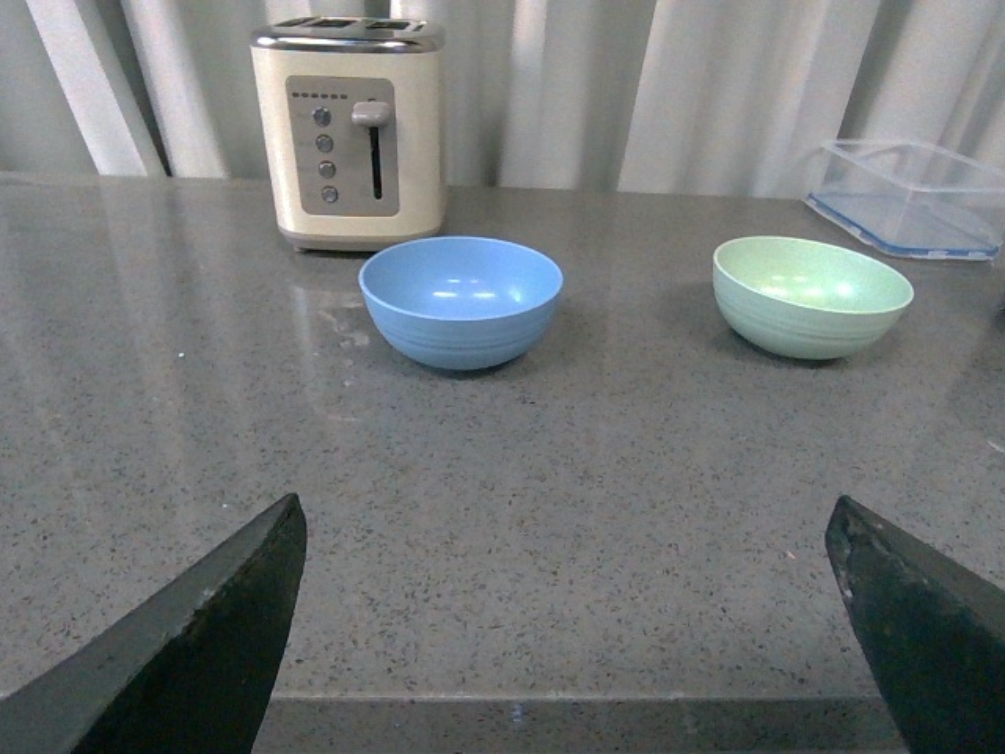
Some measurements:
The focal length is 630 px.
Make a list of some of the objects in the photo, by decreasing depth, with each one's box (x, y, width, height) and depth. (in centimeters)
clear plastic container: [806, 140, 199, 121]; 61.2 cm
light green bowl: [713, 237, 201, 123]; 49.8 cm
cream toaster: [251, 17, 195, 234]; 48.7 cm
blue bowl: [360, 237, 204, 132]; 47.2 cm

